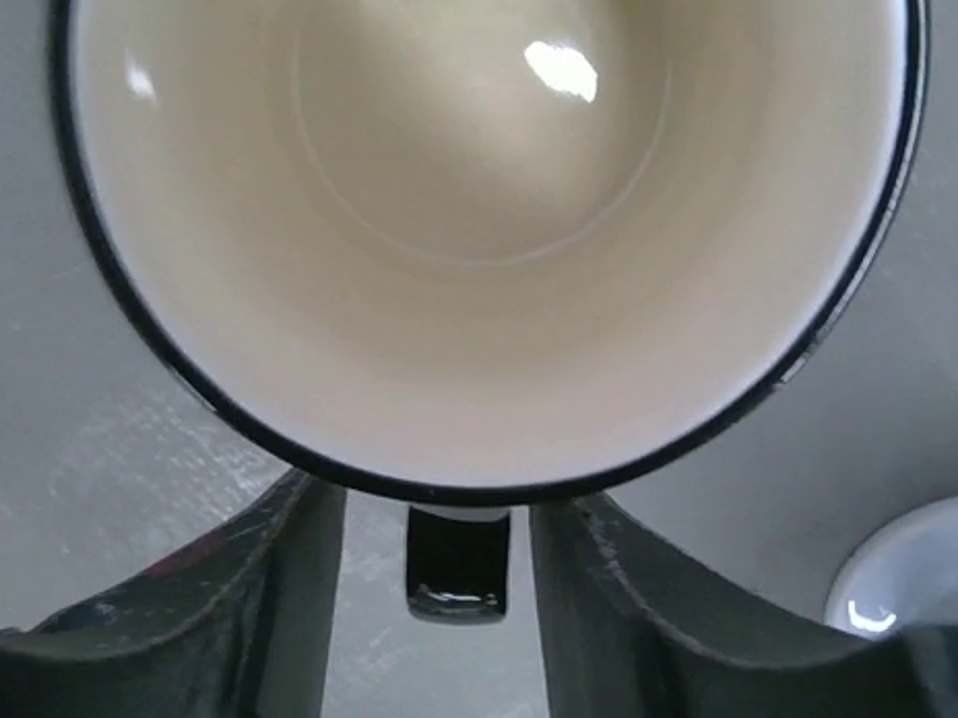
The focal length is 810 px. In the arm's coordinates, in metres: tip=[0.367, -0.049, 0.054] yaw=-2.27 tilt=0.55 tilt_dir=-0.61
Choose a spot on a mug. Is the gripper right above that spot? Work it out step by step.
Mug: pixel (490, 159)
Going straight down, the gripper lands at: (438, 461)
Error right in the picture ≈ 0.008 m
Error up in the picture ≈ 0.053 m
Picture right, in the arm's axes = (cos(yaw), sin(yaw)) = (cos(-2.27), sin(-2.27)) = (-0.644, -0.765)
Picture up, in the arm's axes = (-sin(yaw), cos(yaw)) = (0.765, -0.644)
Move = error right · picture right + error up · picture up = 0.008 · (-0.644, -0.765) + 0.053 · (0.765, -0.644) = (0.035, -0.040) m
Target = tip + move = (0.367, -0.049) + (0.035, -0.040) = (0.402, -0.089) m
Length of the move = √(0.035² + (-0.040)²) = 0.053 m
Lined up (within 0.02 m)? 0.053 ≥ 0.02, so no
